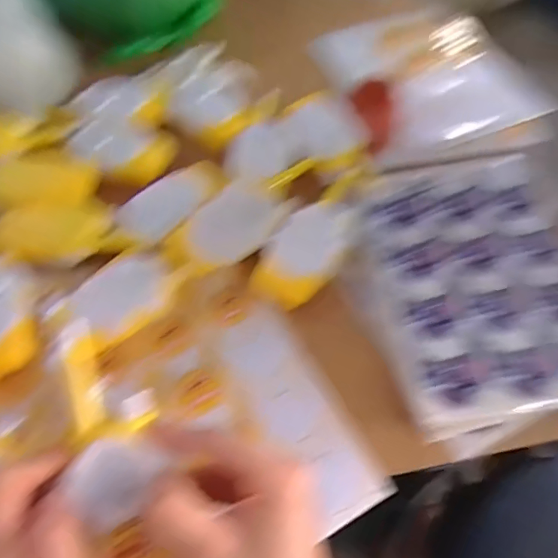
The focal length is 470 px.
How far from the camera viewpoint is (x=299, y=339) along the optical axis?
1.403 feet

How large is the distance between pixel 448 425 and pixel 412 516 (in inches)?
16.29

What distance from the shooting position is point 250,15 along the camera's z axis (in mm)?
765

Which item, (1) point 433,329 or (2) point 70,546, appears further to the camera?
(1) point 433,329

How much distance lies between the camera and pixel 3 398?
417mm

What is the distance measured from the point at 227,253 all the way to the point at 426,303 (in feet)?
0.637

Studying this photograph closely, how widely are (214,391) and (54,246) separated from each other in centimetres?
27.1

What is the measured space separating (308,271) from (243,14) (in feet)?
1.721

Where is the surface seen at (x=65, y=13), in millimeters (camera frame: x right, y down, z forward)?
(-264, -328, 581)

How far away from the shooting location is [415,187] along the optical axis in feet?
1.656

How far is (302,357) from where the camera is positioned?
1.380 feet

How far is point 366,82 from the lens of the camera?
0.566m

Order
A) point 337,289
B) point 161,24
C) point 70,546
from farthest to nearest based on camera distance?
point 161,24
point 337,289
point 70,546

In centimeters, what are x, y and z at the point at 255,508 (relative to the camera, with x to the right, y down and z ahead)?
(-1.1, 11.3, 23.2)

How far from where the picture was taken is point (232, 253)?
0.457 m

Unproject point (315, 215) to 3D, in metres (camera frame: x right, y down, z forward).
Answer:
(0.037, -0.065, 0.476)

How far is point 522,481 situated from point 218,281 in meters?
0.303

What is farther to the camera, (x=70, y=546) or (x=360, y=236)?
(x=360, y=236)

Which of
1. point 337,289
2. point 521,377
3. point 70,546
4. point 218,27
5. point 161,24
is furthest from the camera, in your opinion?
point 218,27

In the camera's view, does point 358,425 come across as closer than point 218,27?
Yes

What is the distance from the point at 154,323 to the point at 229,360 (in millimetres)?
80

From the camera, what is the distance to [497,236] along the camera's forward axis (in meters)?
0.467

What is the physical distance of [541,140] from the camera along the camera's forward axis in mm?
531
